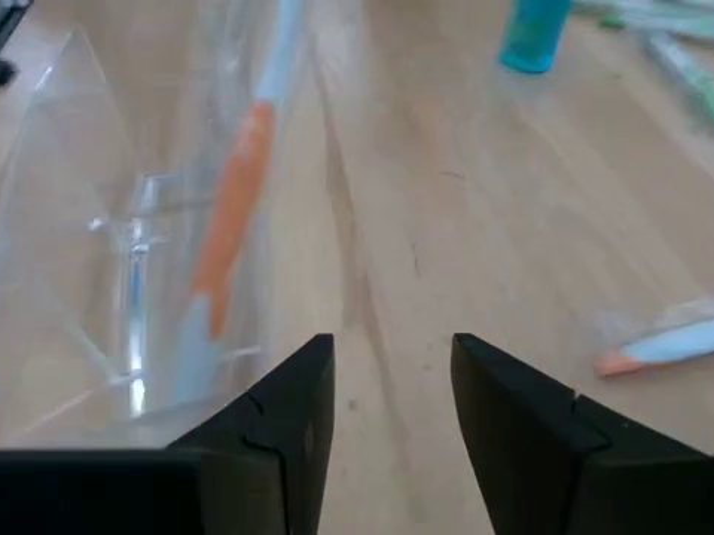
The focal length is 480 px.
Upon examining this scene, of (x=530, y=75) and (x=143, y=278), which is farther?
(x=530, y=75)

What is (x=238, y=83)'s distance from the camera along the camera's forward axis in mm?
312

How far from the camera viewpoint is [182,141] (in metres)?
0.272

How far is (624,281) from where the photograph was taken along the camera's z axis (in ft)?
0.683

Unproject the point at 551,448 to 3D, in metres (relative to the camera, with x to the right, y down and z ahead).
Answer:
(0.026, 0.024, 0.065)

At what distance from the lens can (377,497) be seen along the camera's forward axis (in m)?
0.153

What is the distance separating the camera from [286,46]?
343mm

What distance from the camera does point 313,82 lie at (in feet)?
1.024

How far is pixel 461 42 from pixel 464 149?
12.5 cm

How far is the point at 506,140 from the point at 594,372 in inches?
5.62

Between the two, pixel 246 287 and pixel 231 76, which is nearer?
pixel 246 287

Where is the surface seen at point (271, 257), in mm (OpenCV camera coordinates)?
(-39, -4, 217)

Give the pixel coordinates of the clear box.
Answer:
(45, 268)

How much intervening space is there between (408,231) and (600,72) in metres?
0.197

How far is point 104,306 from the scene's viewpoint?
199 mm

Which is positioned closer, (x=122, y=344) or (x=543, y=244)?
(x=122, y=344)

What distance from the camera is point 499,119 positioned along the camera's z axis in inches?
11.20

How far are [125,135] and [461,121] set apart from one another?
0.643ft
